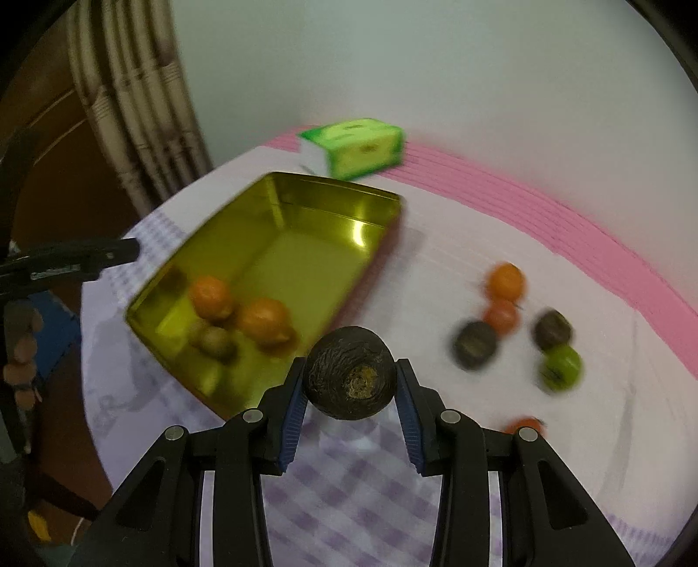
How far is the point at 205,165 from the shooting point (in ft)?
3.180

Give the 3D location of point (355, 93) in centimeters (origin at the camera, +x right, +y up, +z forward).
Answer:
(1.1, 39.8, 42.4)

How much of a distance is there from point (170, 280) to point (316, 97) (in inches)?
20.06

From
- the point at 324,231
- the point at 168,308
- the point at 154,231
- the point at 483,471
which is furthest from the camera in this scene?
the point at 154,231

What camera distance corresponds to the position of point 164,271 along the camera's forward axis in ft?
0.693

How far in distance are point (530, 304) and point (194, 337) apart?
305 mm

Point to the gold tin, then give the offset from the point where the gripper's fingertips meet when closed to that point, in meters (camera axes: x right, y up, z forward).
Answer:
(283, 244), offset (-0.072, 0.091, 0.150)

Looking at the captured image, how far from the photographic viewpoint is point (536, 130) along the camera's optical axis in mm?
273

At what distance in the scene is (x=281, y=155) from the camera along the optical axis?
434 mm

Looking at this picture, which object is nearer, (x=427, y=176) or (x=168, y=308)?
(x=168, y=308)

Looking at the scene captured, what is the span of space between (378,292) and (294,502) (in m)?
0.182

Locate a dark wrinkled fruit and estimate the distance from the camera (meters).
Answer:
(349,375), 0.101 meters

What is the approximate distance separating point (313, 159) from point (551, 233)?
34.6cm

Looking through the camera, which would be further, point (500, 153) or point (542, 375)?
point (500, 153)

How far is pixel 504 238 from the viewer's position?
27.1 cm

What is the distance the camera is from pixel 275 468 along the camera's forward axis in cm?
6.3

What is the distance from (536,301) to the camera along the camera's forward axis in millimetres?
218

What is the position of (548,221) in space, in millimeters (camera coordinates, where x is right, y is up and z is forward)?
(275, 102, 290)

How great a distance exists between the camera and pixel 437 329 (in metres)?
0.210
